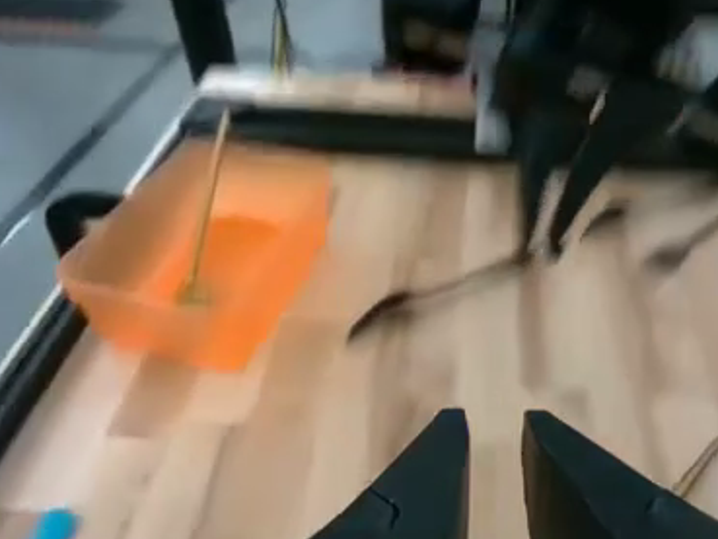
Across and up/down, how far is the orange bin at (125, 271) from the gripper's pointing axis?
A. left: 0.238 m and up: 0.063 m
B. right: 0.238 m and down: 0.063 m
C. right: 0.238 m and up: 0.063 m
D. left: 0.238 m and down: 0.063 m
D
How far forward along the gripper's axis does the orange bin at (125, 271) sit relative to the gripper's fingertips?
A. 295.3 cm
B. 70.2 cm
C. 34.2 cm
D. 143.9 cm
C
